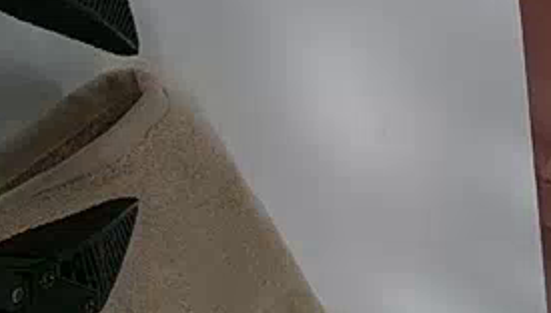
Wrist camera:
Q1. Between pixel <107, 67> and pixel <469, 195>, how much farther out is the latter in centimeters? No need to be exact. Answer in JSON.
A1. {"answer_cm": 29}

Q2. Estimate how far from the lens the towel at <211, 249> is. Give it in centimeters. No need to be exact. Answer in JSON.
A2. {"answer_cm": 27}

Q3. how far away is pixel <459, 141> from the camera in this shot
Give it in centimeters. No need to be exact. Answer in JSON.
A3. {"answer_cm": 46}

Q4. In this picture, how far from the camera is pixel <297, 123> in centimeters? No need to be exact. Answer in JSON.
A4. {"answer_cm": 30}

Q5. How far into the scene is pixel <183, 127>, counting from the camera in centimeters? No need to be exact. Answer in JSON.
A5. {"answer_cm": 24}

